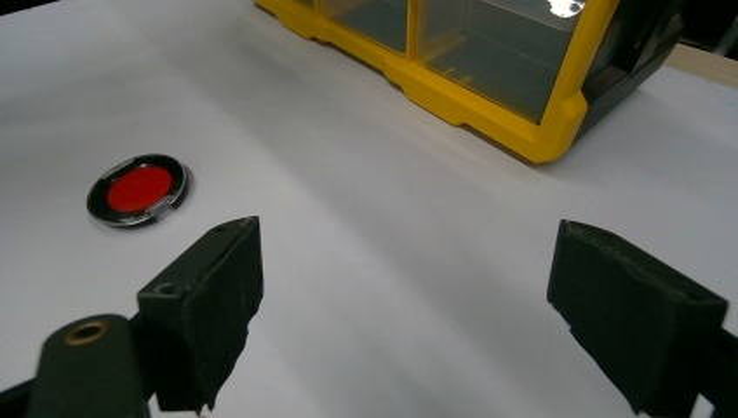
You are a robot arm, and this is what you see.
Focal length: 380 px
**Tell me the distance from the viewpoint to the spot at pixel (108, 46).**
39.8 centimetres.

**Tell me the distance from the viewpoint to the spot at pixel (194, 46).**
38.7 centimetres.

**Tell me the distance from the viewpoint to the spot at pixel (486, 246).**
21.5 centimetres.

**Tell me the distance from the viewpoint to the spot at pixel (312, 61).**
35.2 centimetres.

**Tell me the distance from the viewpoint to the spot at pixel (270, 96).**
32.1 centimetres.

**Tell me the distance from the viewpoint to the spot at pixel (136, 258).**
22.7 centimetres.

